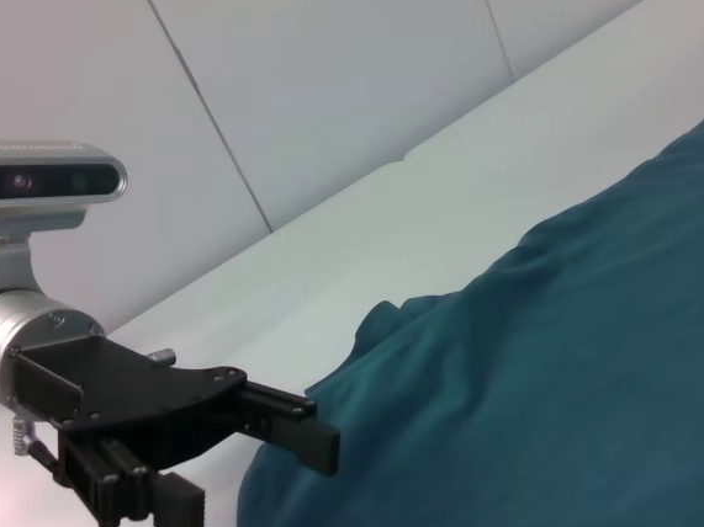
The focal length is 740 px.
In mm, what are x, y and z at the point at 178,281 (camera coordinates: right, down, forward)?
(-202, 21, 871)

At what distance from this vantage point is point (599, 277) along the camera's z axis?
0.497m

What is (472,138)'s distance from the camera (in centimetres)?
86.8

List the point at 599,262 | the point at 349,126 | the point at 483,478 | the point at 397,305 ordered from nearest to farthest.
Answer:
the point at 483,478 → the point at 599,262 → the point at 397,305 → the point at 349,126

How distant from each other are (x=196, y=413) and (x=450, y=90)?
2.391 feet

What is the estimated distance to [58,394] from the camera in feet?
1.088

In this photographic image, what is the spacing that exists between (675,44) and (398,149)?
1.104ft

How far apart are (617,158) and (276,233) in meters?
0.393

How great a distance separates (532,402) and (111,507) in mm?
239

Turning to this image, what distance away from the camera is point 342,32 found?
2.892 ft

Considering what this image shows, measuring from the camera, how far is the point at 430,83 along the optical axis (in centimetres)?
94.9

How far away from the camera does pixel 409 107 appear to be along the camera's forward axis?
3.105 ft

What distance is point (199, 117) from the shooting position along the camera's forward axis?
83.7 cm

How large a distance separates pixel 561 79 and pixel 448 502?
66.9cm

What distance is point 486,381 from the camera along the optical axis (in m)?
0.449

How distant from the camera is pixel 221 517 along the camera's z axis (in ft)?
1.498

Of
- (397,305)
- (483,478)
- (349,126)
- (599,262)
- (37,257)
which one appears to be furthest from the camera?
(349,126)

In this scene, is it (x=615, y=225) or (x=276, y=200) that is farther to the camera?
(x=276, y=200)

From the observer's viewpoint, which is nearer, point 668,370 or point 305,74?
point 668,370

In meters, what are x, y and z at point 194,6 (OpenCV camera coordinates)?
(-0.168, -0.275, 0.802)

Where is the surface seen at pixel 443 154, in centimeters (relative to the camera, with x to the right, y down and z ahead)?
(10.6, -12.7, 86.7)

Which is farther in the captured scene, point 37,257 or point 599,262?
point 37,257

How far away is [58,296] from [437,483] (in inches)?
22.15
